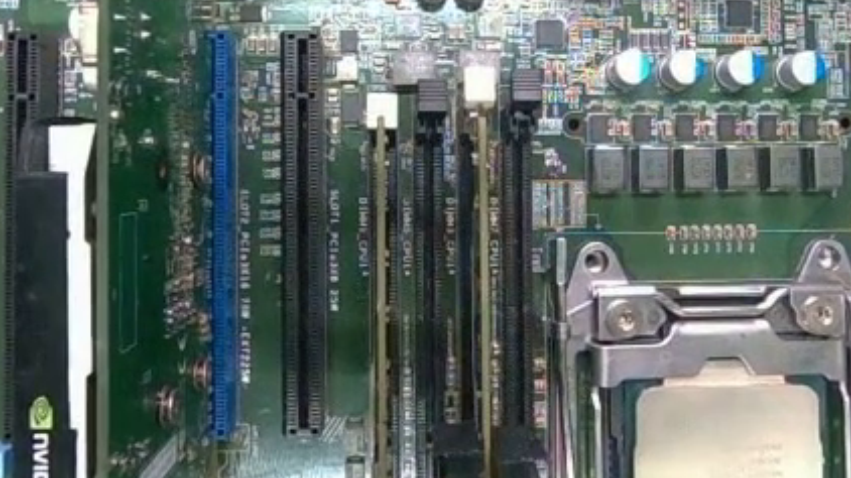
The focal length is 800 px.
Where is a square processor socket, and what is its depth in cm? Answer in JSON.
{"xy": [724, 404], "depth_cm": 18.1}
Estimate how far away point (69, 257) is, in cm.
11.4
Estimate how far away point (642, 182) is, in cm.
18.2
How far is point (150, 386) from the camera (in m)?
0.13
